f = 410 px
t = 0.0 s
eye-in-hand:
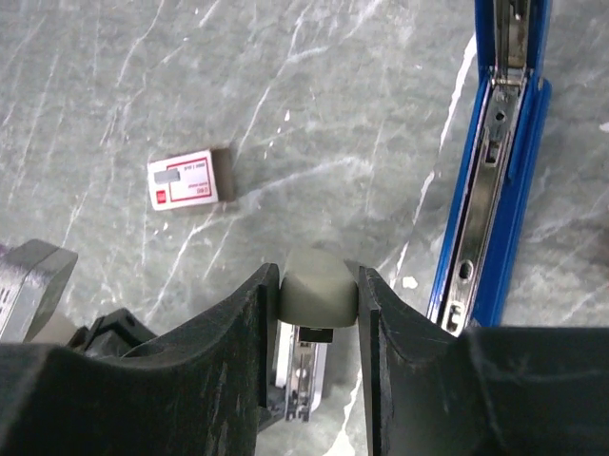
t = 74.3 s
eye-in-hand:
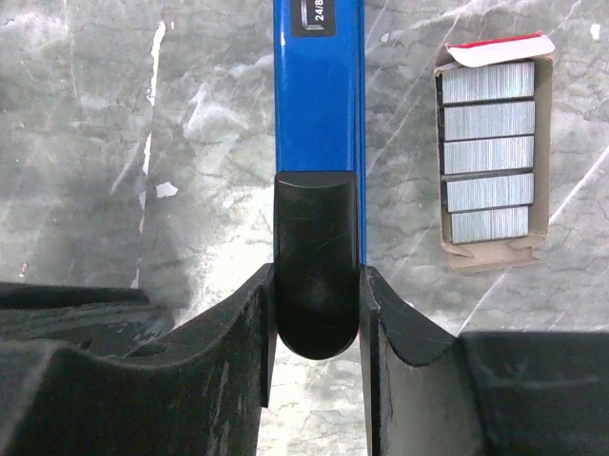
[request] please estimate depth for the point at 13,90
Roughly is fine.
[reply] About 0.17m.
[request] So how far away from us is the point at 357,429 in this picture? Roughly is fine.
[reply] About 0.19m.
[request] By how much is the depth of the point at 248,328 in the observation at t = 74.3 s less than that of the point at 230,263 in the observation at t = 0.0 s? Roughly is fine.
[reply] 0.20m.
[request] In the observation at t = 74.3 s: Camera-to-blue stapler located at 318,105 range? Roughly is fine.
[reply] About 0.12m.
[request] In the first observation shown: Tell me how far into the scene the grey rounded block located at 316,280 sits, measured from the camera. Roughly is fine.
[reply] About 0.13m.
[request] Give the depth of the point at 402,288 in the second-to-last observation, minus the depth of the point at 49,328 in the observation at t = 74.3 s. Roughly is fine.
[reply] 0.11m.
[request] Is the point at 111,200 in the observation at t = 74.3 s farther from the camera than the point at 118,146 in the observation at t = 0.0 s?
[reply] No.
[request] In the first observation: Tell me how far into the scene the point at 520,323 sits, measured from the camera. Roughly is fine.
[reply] About 0.21m.
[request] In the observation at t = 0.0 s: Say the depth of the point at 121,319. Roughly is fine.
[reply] About 0.25m.
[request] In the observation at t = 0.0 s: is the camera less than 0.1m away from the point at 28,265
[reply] No.
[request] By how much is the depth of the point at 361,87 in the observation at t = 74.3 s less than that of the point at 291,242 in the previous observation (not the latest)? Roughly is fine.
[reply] 0.15m.
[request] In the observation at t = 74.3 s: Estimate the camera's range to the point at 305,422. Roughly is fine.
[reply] About 0.20m.
